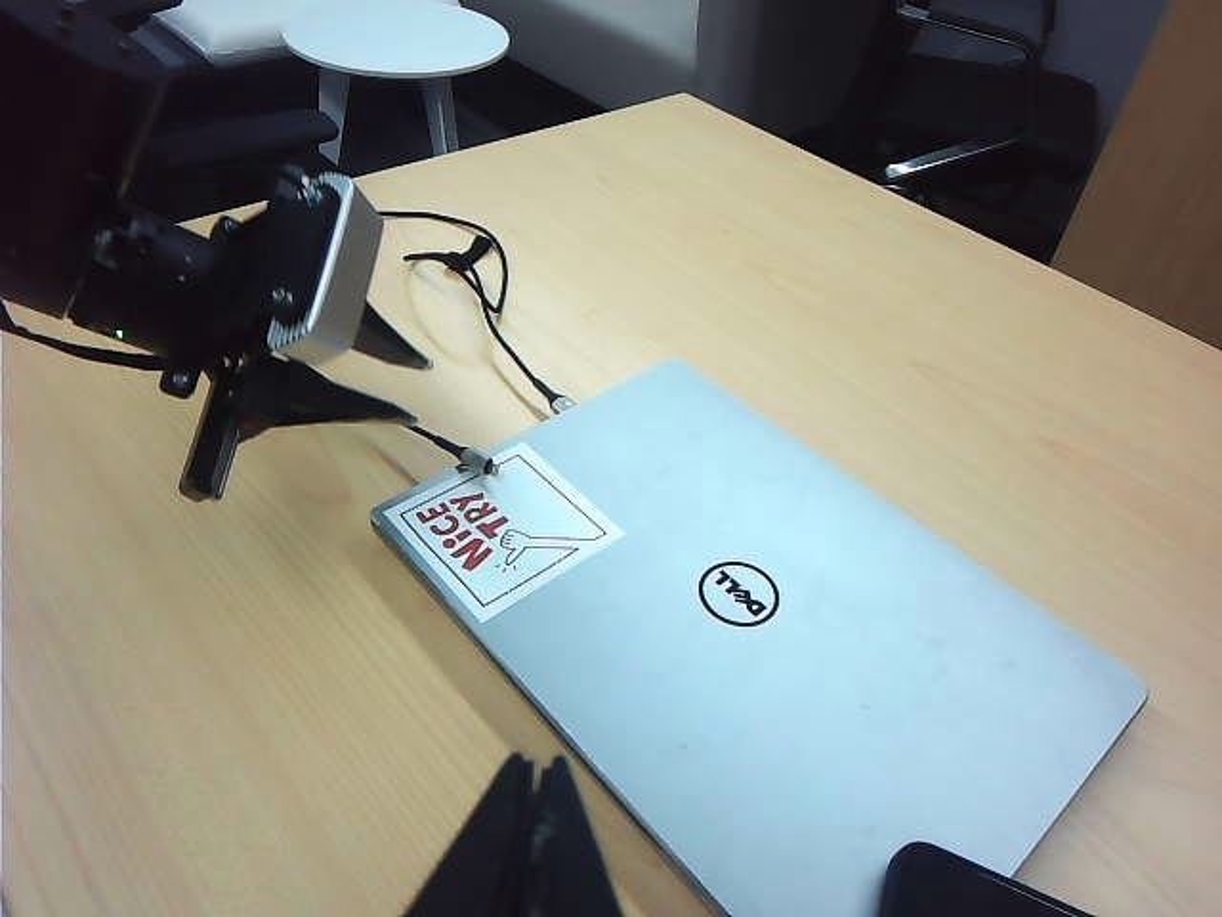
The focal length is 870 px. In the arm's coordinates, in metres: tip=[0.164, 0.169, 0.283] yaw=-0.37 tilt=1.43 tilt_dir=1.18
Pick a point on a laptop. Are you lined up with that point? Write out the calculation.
Laptop: at (802, 650)
Spot straight below the gripper: below the image
Error right in the image ≈ 0.119 m
Error up in the image ≈ 0.209 m
Image right, in the arm's axes = (cos(yaw), sin(yaw)) = (cos(-0.37), sin(-0.37)) = (0.932, -0.362)
Image up, in the arm's axes = (-sin(yaw), cos(yaw)) = (0.362, 0.932)
Move = error right · image right + error up · image up = 0.119 · (0.932, -0.362) + 0.209 · (0.362, 0.932) = (0.187, 0.152) m
New position = tip + move = (0.164, 0.169) + (0.187, 0.152) = (0.351, 0.321) m
Distance to move = √(0.187² + 0.152²) = 0.241 m
Lined up (within 0.02 m)? 0.241 ≥ 0.02, so no
